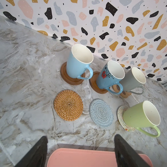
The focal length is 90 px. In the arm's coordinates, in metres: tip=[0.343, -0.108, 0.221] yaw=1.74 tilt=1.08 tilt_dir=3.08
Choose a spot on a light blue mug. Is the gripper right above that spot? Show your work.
Light blue mug: pixel (77, 63)
Spot straight below the gripper: (49, 149)
Error right in the picture: about 0.039 m
Error up in the picture: about 0.220 m
Picture right, in the arm's axes = (cos(yaw), sin(yaw)) = (cos(1.74), sin(1.74)) = (-0.168, 0.986)
Picture up, in the arm's axes = (-sin(yaw), cos(yaw)) = (-0.986, -0.168)
Move = error right * picture right + error up * picture up = 0.039 * (-0.168, 0.986) + 0.220 * (-0.986, -0.168) = (-0.223, 0.001) m
New position = tip + move = (0.343, -0.108) + (-0.223, 0.001) = (0.120, -0.107) m
Distance to move = sqrt((-0.223)^2 + 0.001^2) = 0.223 m
Lined up (within 0.02 m)? 0.223 >= 0.02, so no
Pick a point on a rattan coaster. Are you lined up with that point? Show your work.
Rattan coaster: pixel (68, 105)
Spot straight below the gripper: (49, 149)
Error right in the picture: about 0.045 m
Error up in the picture: about 0.123 m
Picture right, in the arm's axes = (cos(yaw), sin(yaw)) = (cos(1.74), sin(1.74)) = (-0.168, 0.986)
Picture up, in the arm's axes = (-sin(yaw), cos(yaw)) = (-0.986, -0.168)
Move = error right * picture right + error up * picture up = 0.045 * (-0.168, 0.986) + 0.123 * (-0.986, -0.168) = (-0.129, 0.024) m
New position = tip + move = (0.343, -0.108) + (-0.129, 0.024) = (0.214, -0.084) m
Distance to move = sqrt((-0.129)^2 + 0.024^2) = 0.131 m
Lined up (within 0.02 m)? 0.131 >= 0.02, so no
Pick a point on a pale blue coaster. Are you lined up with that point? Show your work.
Pale blue coaster: pixel (101, 112)
Spot straight below the gripper: (49, 149)
Error right in the picture: about 0.179 m
Error up in the picture: about 0.113 m
Picture right, in the arm's axes = (cos(yaw), sin(yaw)) = (cos(1.74), sin(1.74)) = (-0.168, 0.986)
Picture up, in the arm's axes = (-sin(yaw), cos(yaw)) = (-0.986, -0.168)
Move = error right * picture right + error up * picture up = 0.179 * (-0.168, 0.986) + 0.113 * (-0.986, -0.168) = (-0.141, 0.158) m
New position = tip + move = (0.343, -0.108) + (-0.141, 0.158) = (0.202, 0.050) m
Distance to move = sqrt((-0.141)^2 + 0.158^2) = 0.212 m
Lined up (within 0.02 m)? 0.212 >= 0.02, so no
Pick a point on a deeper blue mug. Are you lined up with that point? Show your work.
Deeper blue mug: pixel (109, 75)
Spot straight below the gripper: (49, 149)
Error right in the picture: about 0.161 m
Error up in the picture: about 0.210 m
Picture right, in the arm's axes = (cos(yaw), sin(yaw)) = (cos(1.74), sin(1.74)) = (-0.168, 0.986)
Picture up, in the arm's axes = (-sin(yaw), cos(yaw)) = (-0.986, -0.168)
Move = error right * picture right + error up * picture up = 0.161 * (-0.168, 0.986) + 0.210 * (-0.986, -0.168) = (-0.234, 0.123) m
New position = tip + move = (0.343, -0.108) + (-0.234, 0.123) = (0.109, 0.015) m
Distance to move = sqrt((-0.234)^2 + 0.123^2) = 0.264 m
Lined up (within 0.02 m)? 0.264 >= 0.02, so no
